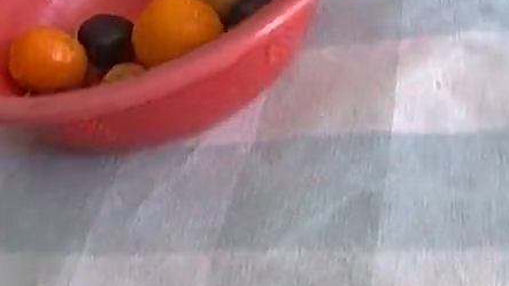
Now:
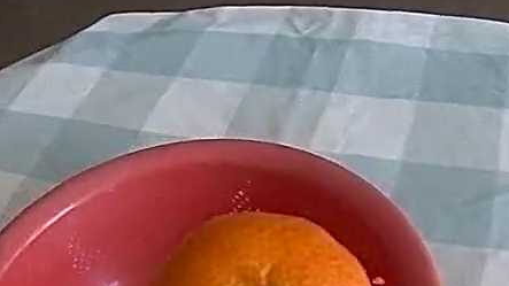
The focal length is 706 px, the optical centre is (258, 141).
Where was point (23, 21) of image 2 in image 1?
out of view
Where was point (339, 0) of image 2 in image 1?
out of view
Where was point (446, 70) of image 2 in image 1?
out of view
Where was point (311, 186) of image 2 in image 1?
out of view
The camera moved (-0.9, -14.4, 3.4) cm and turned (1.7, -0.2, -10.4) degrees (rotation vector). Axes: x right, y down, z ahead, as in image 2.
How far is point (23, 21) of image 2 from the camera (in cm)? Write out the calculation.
In image 1: out of view, so can't triangulate
Estimated depth ≈ 161.1 cm
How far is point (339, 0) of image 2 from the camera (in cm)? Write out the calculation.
In image 1: out of view, so can't triangulate
Estimated depth ≈ 144.5 cm
